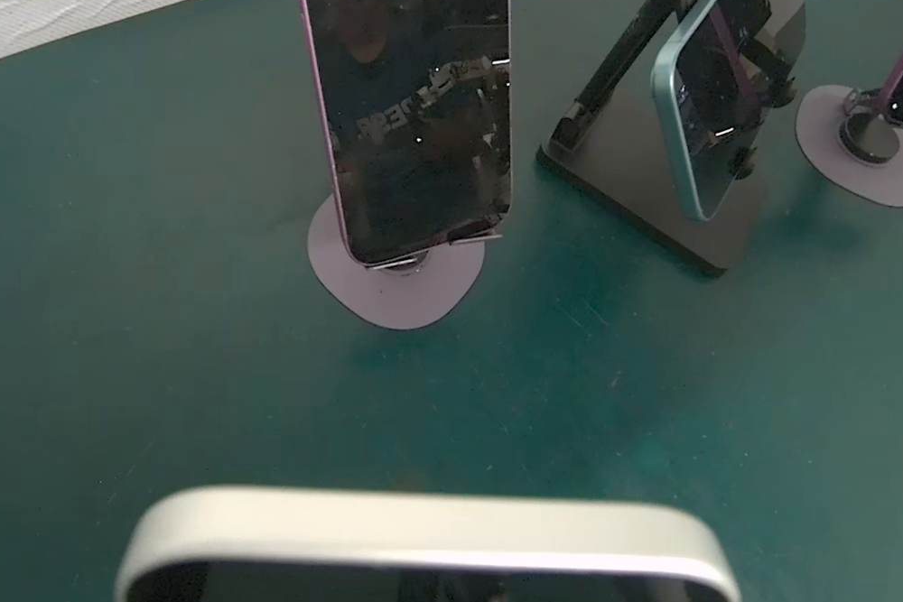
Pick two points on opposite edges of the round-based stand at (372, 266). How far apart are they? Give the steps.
True span ~ 7.9 cm
Opposite edges: (308, 247), (464, 294)
Span in the image = sqrt((464 - 308)**2 + (294 - 247)**2) = 163 px
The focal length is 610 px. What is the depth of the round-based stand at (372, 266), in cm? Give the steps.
Distance from the camera = focal length * true span / span in the image = 610 * 7.9 / 163 = 29.6 cm
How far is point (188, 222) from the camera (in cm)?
29.8
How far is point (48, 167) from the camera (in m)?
0.306
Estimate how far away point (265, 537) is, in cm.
6.1
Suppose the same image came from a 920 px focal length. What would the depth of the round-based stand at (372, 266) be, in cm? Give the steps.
Distance from the camera = focal length * true span / span in the image = 920 * 7.9 / 163 = 44.6 cm
